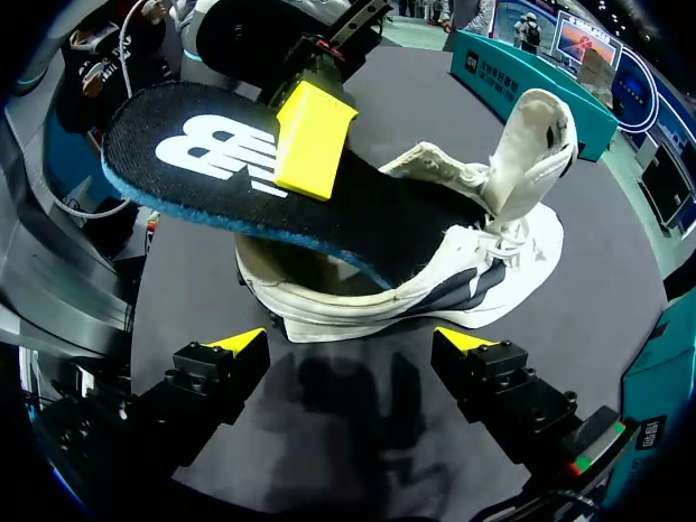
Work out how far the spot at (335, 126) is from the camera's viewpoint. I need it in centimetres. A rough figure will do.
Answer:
Approximately 7 cm.
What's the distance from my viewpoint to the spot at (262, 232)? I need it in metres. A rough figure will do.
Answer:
Approximately 0.06 m.
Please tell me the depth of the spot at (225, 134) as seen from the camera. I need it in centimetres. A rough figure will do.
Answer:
Approximately 6 cm.
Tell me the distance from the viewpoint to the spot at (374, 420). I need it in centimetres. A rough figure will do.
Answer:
Approximately 16 cm.
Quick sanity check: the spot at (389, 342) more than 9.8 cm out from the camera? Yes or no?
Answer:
Yes.
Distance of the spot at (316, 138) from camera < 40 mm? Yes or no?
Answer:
No.
